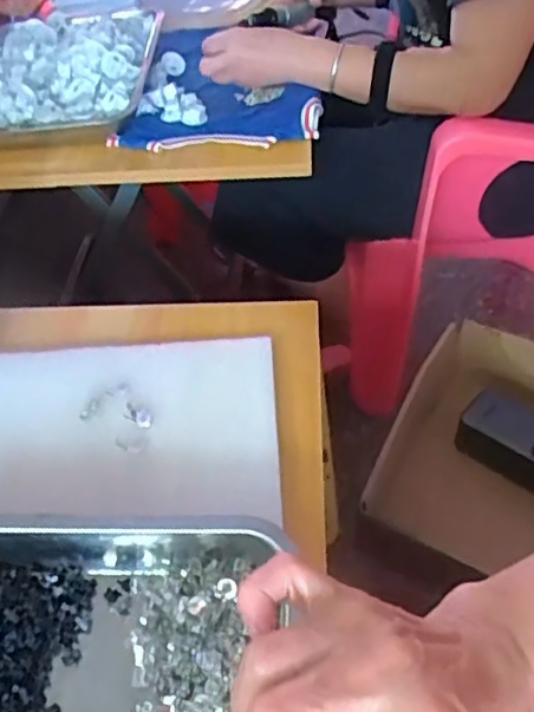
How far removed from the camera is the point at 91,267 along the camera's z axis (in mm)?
1550

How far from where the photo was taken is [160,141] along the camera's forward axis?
2.875ft

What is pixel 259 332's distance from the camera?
0.626 metres

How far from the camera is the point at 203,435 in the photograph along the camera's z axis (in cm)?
54.1

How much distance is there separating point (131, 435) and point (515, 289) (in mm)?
1053

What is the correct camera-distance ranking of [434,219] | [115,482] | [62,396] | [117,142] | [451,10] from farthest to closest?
[434,219] > [117,142] > [451,10] > [62,396] > [115,482]

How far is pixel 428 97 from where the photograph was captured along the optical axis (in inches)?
33.38

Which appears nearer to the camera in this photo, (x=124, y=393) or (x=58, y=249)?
(x=124, y=393)

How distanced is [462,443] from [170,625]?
0.463m

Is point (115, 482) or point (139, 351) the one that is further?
point (139, 351)

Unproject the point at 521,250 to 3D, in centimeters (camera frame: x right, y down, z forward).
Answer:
(36.4, -15.1, 103.0)

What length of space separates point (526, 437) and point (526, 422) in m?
0.021

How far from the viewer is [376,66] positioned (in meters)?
0.860

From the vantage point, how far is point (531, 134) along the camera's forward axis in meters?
0.854

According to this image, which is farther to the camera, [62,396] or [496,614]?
[62,396]

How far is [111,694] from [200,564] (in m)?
0.092

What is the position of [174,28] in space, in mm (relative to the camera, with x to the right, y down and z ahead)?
(-148, -519, 1100)

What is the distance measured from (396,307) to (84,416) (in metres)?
0.719

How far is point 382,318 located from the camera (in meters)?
1.185

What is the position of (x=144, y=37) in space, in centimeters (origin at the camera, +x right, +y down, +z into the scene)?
(-18.1, -46.9, 101.6)

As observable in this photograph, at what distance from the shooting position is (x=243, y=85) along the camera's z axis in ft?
2.981

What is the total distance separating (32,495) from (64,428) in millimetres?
65

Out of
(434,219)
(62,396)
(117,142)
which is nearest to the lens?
(62,396)
